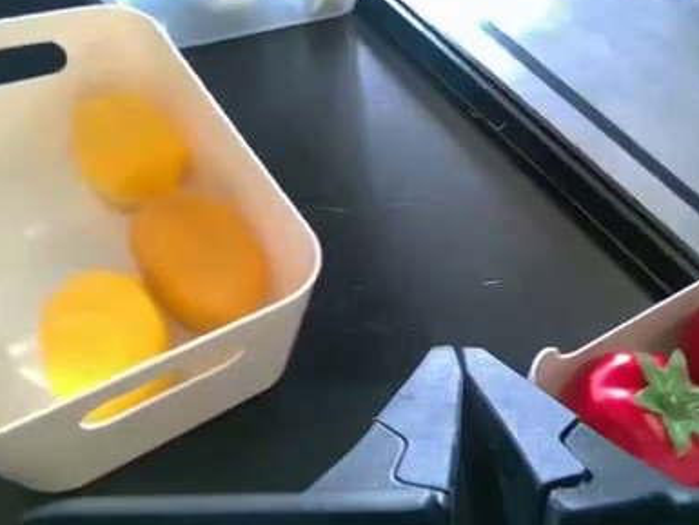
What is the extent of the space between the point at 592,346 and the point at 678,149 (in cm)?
191.4

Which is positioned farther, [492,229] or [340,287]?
[492,229]

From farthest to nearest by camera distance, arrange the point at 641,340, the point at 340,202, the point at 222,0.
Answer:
1. the point at 222,0
2. the point at 340,202
3. the point at 641,340

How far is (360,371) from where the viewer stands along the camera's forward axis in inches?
11.49

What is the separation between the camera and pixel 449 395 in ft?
0.27

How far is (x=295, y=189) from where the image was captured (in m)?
0.36

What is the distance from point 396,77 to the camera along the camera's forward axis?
439mm

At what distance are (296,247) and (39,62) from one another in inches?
10.32

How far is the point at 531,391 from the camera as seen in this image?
8.2 cm

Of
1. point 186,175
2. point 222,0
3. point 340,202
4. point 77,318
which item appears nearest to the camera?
point 77,318

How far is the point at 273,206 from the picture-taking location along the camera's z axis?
0.812 feet

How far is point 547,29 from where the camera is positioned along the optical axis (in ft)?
7.20

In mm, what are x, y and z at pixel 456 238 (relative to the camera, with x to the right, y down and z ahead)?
(65, -14, 352)

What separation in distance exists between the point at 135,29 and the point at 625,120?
1.93 m

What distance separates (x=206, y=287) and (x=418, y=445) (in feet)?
0.67

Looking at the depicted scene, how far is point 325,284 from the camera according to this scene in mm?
321

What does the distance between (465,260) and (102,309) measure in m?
0.19

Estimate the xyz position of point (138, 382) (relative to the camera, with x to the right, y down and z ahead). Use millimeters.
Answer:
(-68, 39, 200)

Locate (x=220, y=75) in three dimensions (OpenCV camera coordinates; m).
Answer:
(-0.086, -0.126, 0.412)

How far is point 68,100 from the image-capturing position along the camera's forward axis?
0.32 metres

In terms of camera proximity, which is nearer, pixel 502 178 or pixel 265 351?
pixel 265 351

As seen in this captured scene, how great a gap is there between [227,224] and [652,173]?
70.85 inches

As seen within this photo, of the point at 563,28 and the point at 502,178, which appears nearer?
the point at 502,178
